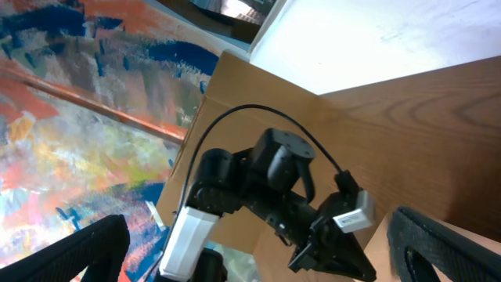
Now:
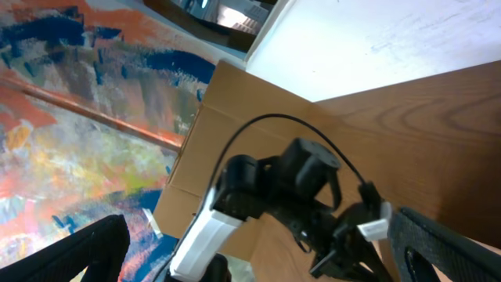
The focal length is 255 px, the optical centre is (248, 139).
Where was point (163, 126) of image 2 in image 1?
[165, 118]
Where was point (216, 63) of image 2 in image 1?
[219, 54]
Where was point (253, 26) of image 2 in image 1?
[257, 16]
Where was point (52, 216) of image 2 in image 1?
[56, 208]
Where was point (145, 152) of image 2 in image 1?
[148, 145]
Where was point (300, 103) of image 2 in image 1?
[305, 95]
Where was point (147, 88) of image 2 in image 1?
[149, 80]
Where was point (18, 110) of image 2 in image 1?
[20, 101]
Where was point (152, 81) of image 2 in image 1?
[154, 73]
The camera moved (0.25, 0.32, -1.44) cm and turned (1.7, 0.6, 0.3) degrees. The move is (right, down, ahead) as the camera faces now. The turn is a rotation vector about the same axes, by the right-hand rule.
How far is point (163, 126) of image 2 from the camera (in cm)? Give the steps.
Match in image 1: (165, 118)
Lens distortion: small
Without the rotation = (165, 118) rotated by (-1.7, -0.6, -0.3) degrees = (162, 126)
Shift in x = 162 - 163 = -1 px, too small to triangulate
Depth by eye ≈ 111.9 cm
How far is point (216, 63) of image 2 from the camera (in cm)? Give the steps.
Match in image 1: (219, 54)
Lens distortion: small
Without the rotation = (219, 54) rotated by (-1.7, -0.6, -0.3) degrees = (216, 62)
Shift in y = 62 - 63 = -1 px, too small to triangulate
Depth by eye ≈ 114.1 cm
